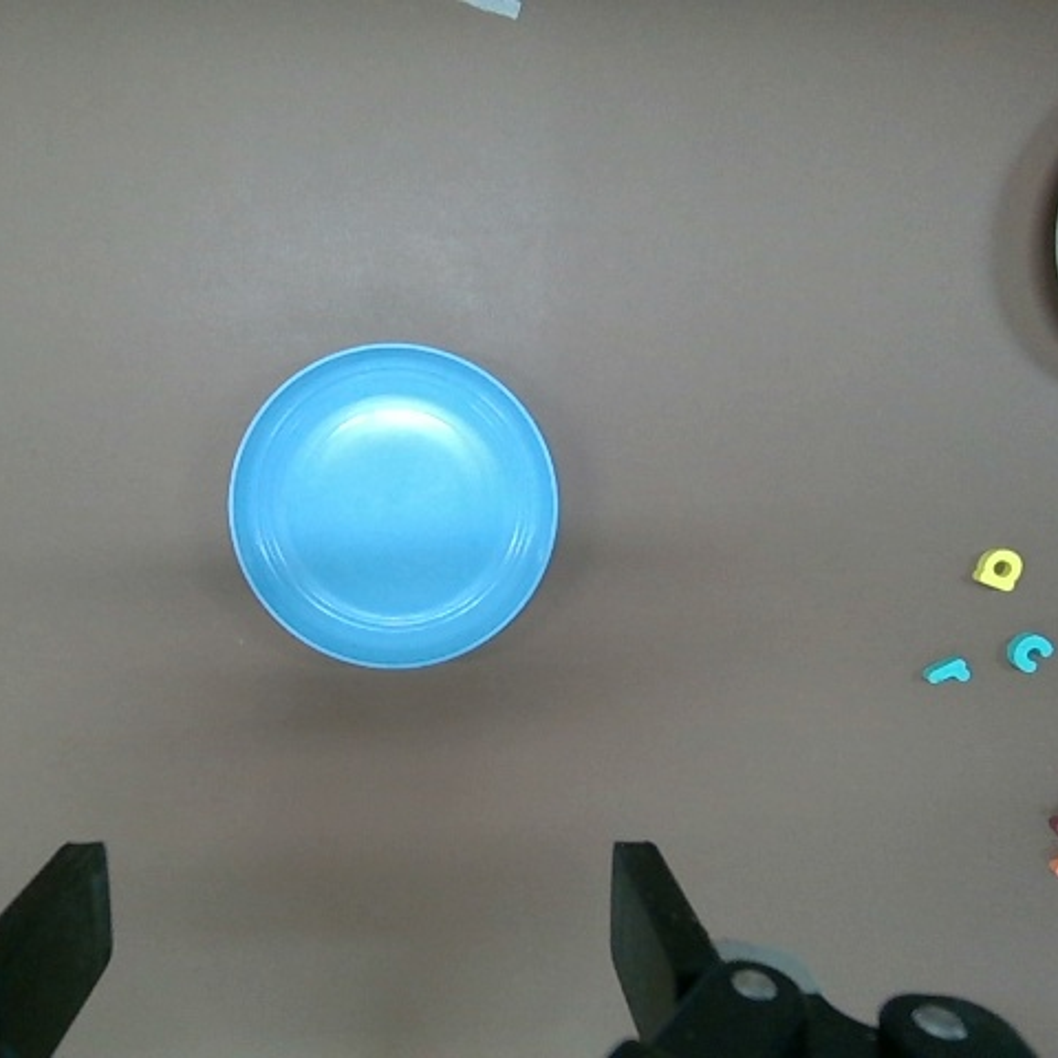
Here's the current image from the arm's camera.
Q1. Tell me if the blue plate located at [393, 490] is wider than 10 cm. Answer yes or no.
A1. yes

